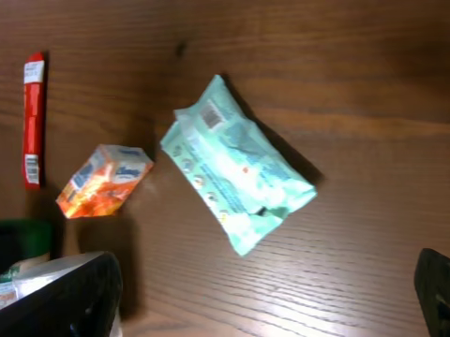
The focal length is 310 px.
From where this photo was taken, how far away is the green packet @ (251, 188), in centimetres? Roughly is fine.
24 cm
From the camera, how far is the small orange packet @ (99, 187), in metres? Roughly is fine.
0.26 m
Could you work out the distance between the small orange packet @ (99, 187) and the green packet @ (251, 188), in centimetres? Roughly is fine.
13 cm
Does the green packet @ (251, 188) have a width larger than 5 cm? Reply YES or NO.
YES
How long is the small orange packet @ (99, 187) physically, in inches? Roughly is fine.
3 in
